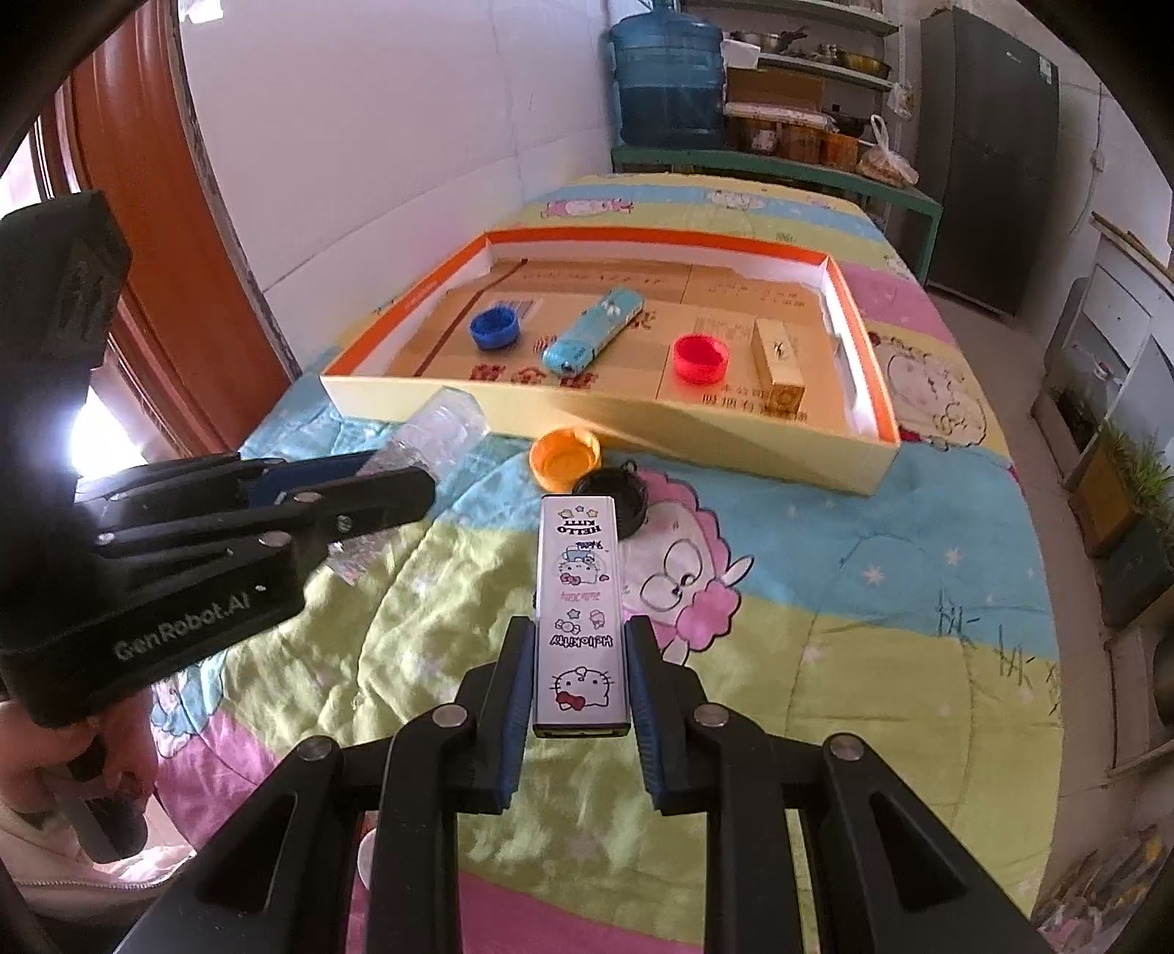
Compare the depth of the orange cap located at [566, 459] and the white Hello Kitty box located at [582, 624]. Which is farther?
the orange cap

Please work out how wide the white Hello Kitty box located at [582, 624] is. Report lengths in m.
approximately 0.024 m

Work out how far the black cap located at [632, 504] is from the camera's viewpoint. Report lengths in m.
approximately 0.177 m

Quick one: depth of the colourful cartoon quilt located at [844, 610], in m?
approximately 0.149 m

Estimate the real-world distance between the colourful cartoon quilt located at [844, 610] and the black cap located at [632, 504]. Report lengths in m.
approximately 0.095 m

